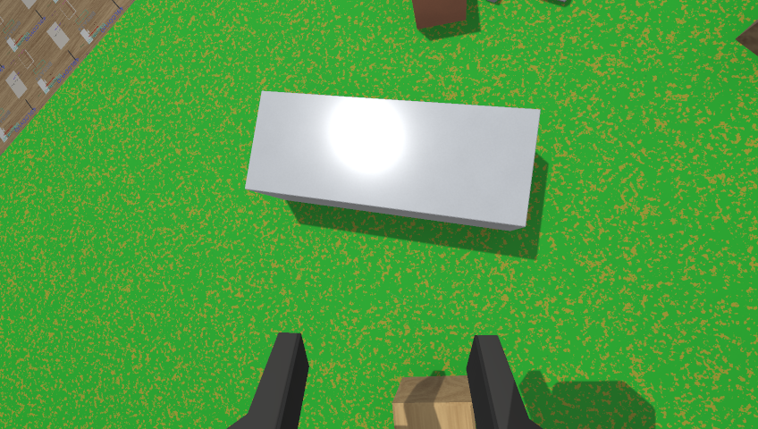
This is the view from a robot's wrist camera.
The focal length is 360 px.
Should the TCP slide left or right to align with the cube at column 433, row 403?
Right.

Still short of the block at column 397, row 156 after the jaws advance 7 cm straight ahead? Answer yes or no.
Yes.

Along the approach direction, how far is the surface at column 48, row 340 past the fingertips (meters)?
Approx. 0.098 m.

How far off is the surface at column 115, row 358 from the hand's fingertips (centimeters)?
Approx. 26.3 cm.

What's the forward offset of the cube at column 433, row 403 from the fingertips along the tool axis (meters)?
Approx. 0.027 m.

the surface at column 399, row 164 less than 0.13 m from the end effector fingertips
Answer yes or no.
Yes.

